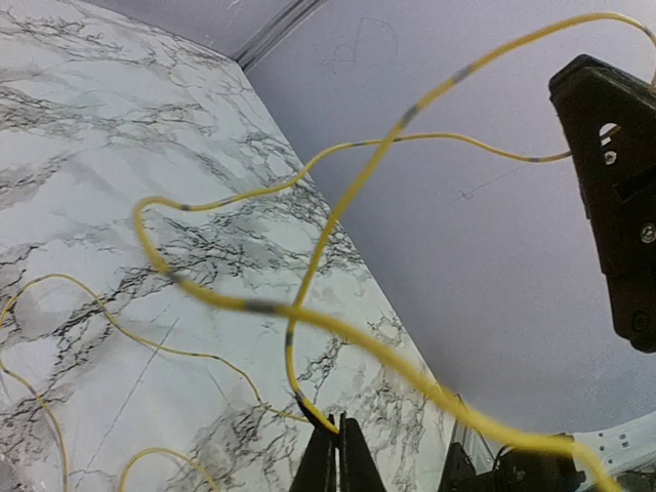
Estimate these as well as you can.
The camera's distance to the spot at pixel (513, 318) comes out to 47.7 centimeters.
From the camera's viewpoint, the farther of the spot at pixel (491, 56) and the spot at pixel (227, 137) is the spot at pixel (491, 56).
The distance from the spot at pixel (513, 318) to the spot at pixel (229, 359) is 43.1 centimeters.
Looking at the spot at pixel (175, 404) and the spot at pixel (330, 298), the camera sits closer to the spot at pixel (175, 404).
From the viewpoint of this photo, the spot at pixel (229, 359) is 22.1 centimeters away.
